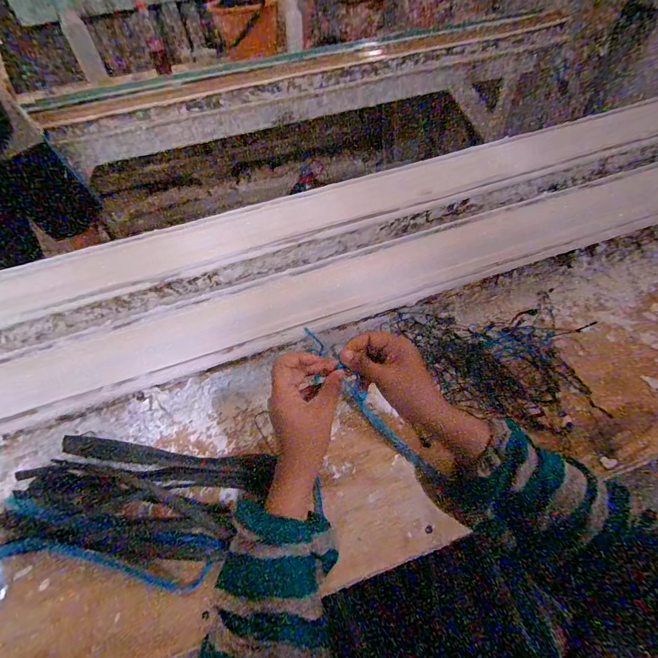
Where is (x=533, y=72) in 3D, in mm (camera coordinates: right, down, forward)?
(746, -939, 1291)

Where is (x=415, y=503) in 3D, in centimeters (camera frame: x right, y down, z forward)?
(9.6, 19.3, 39.1)

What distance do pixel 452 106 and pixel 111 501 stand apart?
5.990 feet

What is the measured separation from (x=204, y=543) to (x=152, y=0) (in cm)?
233.8

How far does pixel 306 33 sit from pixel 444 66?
0.605m

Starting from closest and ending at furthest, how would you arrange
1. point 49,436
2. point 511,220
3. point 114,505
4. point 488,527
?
point 488,527
point 114,505
point 49,436
point 511,220

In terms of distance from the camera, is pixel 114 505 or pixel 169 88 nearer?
pixel 114 505

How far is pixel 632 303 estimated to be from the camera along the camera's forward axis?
21.13 inches

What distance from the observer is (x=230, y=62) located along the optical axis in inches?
59.29

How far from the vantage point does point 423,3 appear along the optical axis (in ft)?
5.020

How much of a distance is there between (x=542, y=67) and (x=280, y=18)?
1.040 metres

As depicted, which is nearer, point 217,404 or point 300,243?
point 217,404

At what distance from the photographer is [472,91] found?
146.2 centimetres

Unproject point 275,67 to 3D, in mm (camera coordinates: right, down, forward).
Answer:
(-208, -1026, 1386)

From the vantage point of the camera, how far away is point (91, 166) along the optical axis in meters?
1.204

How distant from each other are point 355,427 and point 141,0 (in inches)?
90.11

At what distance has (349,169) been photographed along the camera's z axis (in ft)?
4.935

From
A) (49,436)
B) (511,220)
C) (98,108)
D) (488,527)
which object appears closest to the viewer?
(488,527)

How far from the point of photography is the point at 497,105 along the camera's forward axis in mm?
1470

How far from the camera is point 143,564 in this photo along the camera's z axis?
14.64 inches

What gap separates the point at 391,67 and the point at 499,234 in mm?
1173

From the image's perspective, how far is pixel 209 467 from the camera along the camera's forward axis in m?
0.428

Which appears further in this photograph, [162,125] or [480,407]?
[162,125]
